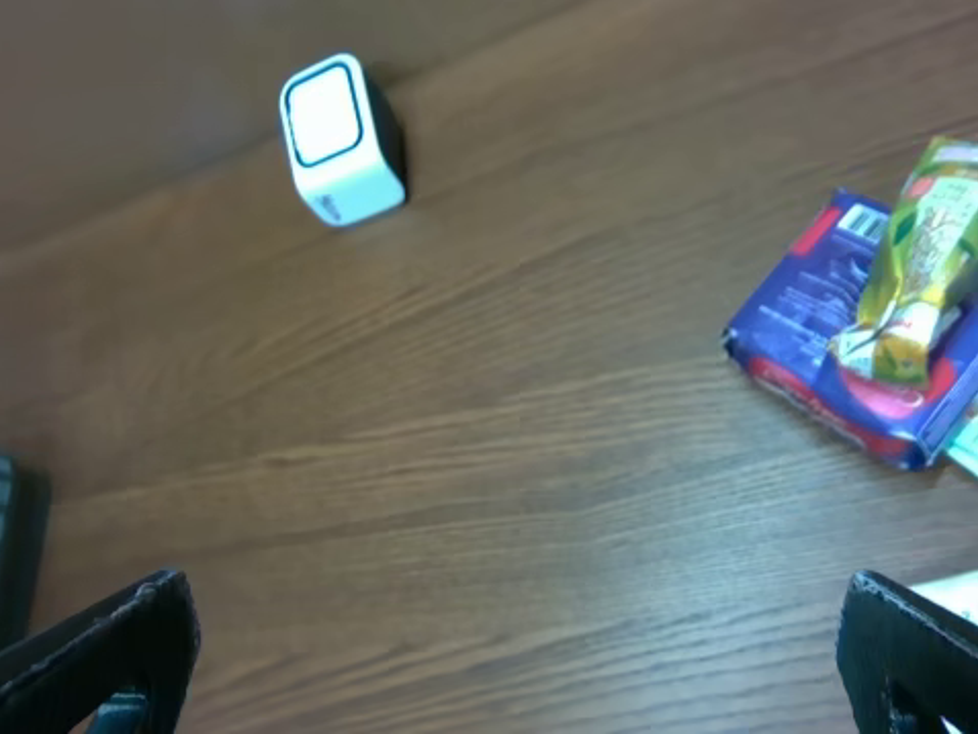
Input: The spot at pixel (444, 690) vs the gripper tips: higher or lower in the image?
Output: lower
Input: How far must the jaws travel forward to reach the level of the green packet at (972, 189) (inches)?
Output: 9.9 in
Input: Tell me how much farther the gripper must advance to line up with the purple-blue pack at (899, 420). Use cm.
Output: 21.3 cm
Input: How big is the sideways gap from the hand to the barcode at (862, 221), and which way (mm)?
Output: right by 198 mm
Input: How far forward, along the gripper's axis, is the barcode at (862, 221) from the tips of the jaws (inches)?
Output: 12.2 in
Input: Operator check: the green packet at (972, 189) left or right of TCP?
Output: right
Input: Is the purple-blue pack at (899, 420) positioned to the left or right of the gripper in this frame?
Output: right
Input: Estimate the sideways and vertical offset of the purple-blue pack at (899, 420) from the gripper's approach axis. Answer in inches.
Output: right by 7.4 in, then down by 3.5 in
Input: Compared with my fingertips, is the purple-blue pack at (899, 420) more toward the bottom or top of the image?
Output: top
